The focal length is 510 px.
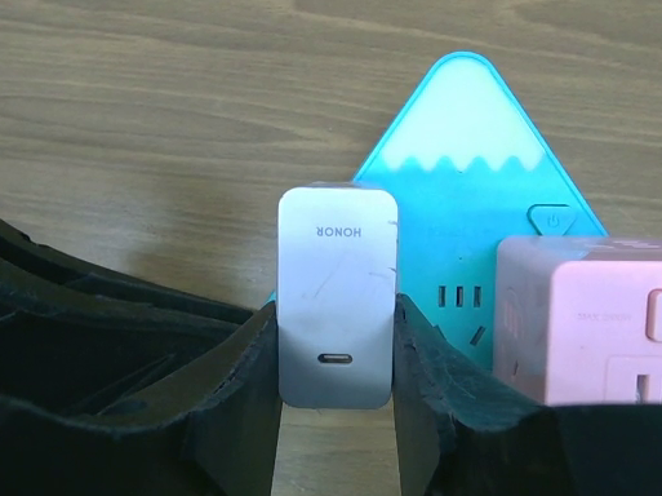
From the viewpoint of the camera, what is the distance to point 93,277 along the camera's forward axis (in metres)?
0.164

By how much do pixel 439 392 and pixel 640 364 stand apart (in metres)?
0.065

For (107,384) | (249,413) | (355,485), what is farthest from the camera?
(355,485)

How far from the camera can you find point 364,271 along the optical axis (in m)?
0.123

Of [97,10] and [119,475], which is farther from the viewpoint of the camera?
[97,10]

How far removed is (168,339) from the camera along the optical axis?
0.521 feet

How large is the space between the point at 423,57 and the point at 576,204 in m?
0.102

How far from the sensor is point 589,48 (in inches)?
8.74

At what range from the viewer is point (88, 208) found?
0.779 ft

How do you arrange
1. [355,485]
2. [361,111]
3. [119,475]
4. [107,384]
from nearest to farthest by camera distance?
[119,475] < [107,384] < [355,485] < [361,111]

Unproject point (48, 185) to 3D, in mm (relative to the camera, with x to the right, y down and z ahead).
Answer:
(-131, -29, 241)

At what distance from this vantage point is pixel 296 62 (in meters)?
0.236

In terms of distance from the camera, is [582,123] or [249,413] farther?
[582,123]

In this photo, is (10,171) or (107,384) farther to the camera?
(10,171)

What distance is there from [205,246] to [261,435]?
0.431ft

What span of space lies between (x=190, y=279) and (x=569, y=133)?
17.9 centimetres

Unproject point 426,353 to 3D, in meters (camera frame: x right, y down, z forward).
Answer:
(0.019, 0.021, 0.099)

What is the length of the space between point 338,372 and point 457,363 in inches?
1.53

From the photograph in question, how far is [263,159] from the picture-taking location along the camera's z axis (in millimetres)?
231

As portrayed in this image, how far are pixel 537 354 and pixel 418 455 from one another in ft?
0.200

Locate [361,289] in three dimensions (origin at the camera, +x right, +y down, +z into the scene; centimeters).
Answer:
(0.8, 1.0, 12.3)

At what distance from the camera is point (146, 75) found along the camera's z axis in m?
0.243

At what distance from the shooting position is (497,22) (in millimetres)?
228
